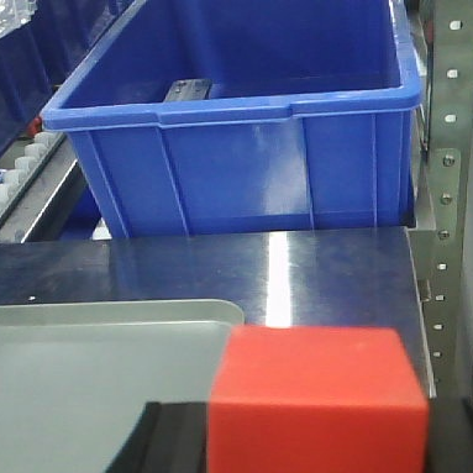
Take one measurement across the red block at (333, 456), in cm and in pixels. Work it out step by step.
Actual size ≈ 3.1 cm
Edge pixels: (208, 453), (425, 459)
Size in the image = √((425 - 208)² + (459 - 453)²) = 217 px
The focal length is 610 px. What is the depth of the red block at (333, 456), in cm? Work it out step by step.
Depth = focal length × actual size / size in the image = 610 × 3.1 / 217 = 8.7 cm
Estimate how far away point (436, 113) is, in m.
0.678
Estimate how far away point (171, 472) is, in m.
0.087
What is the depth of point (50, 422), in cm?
40.8
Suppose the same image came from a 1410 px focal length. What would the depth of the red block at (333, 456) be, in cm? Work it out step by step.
Depth = focal length × actual size / size in the image = 1410 × 3.1 / 217 = 20.1 cm
